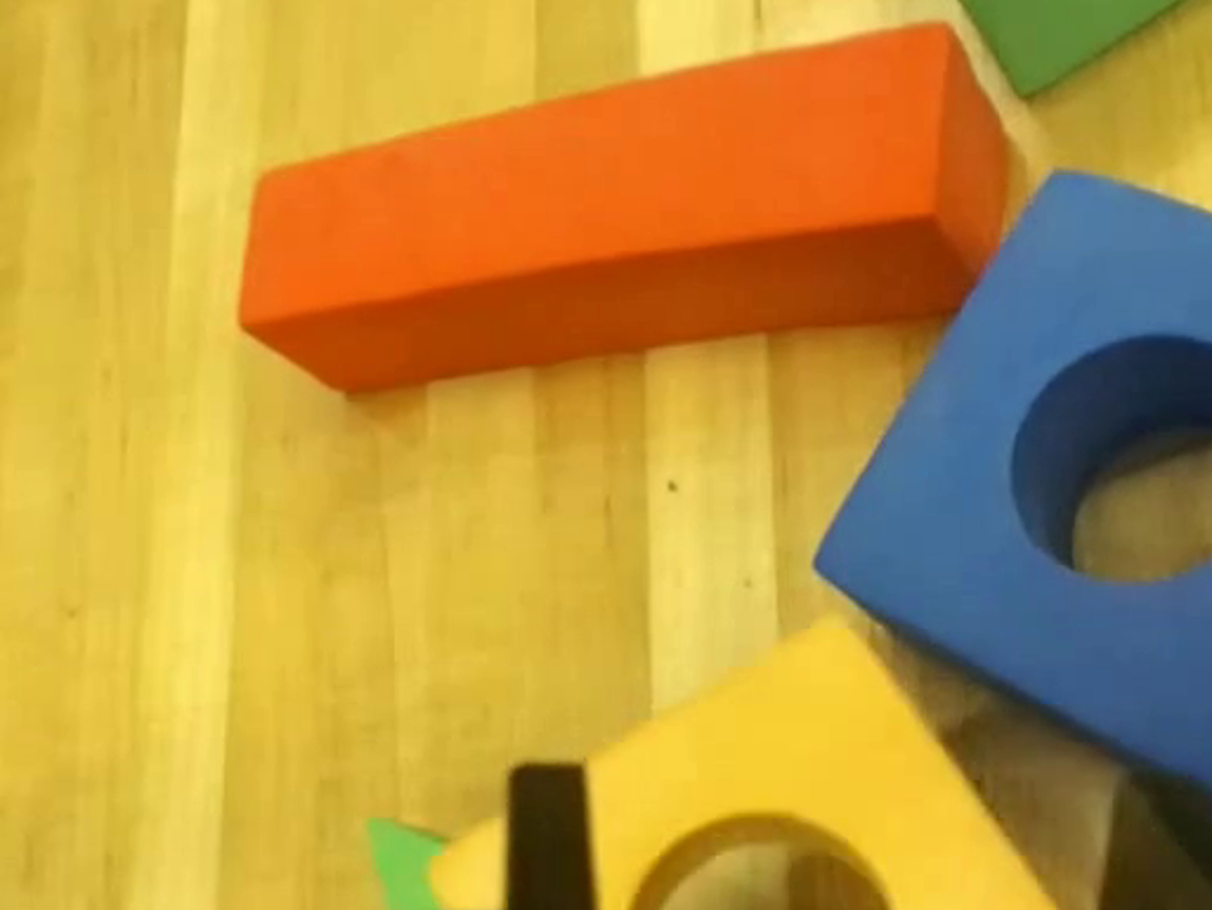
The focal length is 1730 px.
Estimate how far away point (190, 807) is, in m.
0.389
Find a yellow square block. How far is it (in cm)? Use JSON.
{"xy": [955, 908], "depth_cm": 23.5}
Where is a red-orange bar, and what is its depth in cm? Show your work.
Position in the image: (594, 216)
Opposite edges: (239, 300), (1012, 155)
Size in the image = √((1012 − 239)² + (300 − 155)²) = 786 px
Real size ≈ 15.6 cm
Depth = focal length × real size ÷ size in the image = 1730 × 15.6 ÷ 786 = 34.3 cm
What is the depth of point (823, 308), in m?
0.323
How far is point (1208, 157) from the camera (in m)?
0.299
